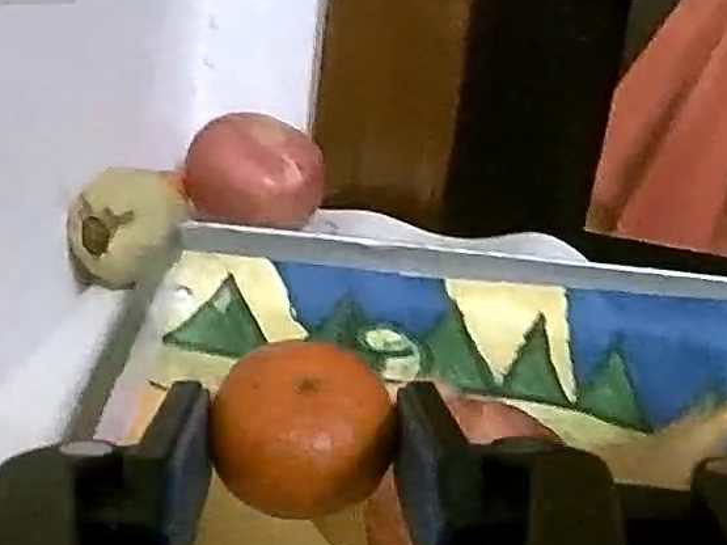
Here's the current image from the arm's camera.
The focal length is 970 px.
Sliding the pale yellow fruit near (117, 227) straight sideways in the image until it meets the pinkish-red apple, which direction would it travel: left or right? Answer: Right.
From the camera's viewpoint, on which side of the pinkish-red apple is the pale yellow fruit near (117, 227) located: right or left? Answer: Left.
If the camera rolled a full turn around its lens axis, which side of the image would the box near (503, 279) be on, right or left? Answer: Right.
